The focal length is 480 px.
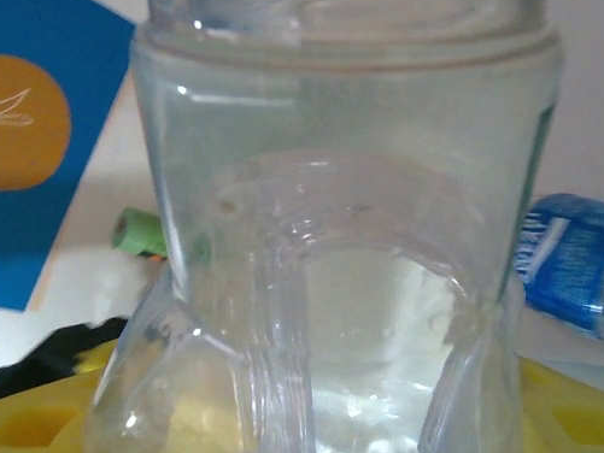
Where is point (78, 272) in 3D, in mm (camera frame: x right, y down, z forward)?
(-307, 64, 657)

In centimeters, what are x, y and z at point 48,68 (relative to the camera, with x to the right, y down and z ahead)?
(-30.8, -19.3, 57.1)

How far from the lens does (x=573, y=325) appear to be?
8.58 inches

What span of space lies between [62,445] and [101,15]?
64.2 cm

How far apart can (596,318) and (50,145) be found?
1.999ft

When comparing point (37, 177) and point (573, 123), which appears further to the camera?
point (37, 177)

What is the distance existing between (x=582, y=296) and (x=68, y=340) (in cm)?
20.9

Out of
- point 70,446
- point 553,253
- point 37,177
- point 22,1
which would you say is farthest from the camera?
point 37,177

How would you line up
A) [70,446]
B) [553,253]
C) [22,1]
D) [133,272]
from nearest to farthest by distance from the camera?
[70,446] → [553,253] → [22,1] → [133,272]

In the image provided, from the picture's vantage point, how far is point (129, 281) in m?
0.70

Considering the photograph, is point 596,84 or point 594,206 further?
point 596,84

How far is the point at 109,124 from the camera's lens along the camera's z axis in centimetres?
62.9

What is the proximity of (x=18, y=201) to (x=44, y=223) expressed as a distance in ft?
0.13

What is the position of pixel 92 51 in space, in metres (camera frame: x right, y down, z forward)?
(-0.266, -0.223, 0.594)

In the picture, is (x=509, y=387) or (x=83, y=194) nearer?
(x=509, y=387)

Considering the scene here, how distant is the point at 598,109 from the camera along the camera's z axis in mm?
281

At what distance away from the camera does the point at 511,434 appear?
65mm

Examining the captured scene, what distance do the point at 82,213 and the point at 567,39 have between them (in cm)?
58.8

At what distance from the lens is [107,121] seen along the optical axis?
627 millimetres

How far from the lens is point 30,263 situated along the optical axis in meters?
0.62

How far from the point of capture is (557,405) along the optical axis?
0.237ft

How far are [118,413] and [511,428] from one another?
5.7 centimetres

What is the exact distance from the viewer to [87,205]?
0.64 metres
